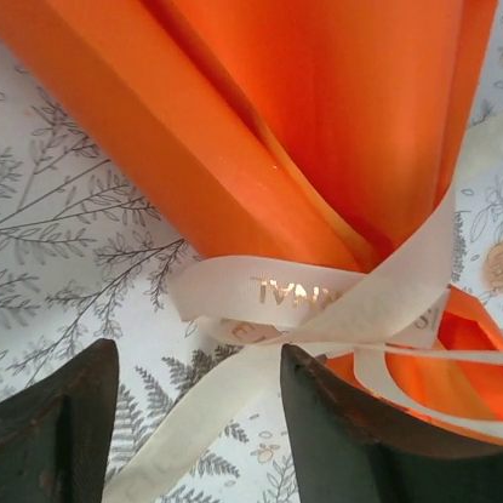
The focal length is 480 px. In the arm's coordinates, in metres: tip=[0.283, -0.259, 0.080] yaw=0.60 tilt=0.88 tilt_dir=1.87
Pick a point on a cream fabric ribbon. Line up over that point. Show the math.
Cream fabric ribbon: at (388, 306)
Where the gripper would land: (149, 328)
Error right in the picture: about 0.076 m
Error up in the picture: about 0.012 m
Picture right, in the arm's axes = (cos(yaw), sin(yaw)) = (cos(0.60), sin(0.60)) = (0.825, 0.565)
Picture up, in the arm's axes = (-sin(yaw), cos(yaw)) = (-0.565, 0.825)
Move = error right * picture right + error up * picture up = 0.076 * (0.825, 0.565) + 0.012 * (-0.565, 0.825) = (0.056, 0.053) m
Target = tip + move = (0.283, -0.259) + (0.056, 0.053) = (0.339, -0.206) m
Length of the move = sqrt(0.056^2 + 0.053^2) = 0.077 m
Lined up before the move (within 0.02 m)? 0.077 >= 0.02, so no
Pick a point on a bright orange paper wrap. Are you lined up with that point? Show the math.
Bright orange paper wrap: at (238, 109)
Where the gripper would land: (149, 328)
Error right in the picture: about 0.016 m
Error up in the picture: about 0.079 m
Picture right, in the arm's axes = (cos(yaw), sin(yaw)) = (cos(0.60), sin(0.60)) = (0.825, 0.565)
Picture up, in the arm's axes = (-sin(yaw), cos(yaw)) = (-0.565, 0.825)
Move = error right * picture right + error up * picture up = 0.016 * (0.825, 0.565) + 0.079 * (-0.565, 0.825) = (-0.031, 0.074) m
Target = tip + move = (0.283, -0.259) + (-0.031, 0.074) = (0.252, -0.185) m
Length of the move = sqrt((-0.031)^2 + 0.074^2) = 0.080 m
Lined up (within 0.02 m)? 0.080 >= 0.02, so no
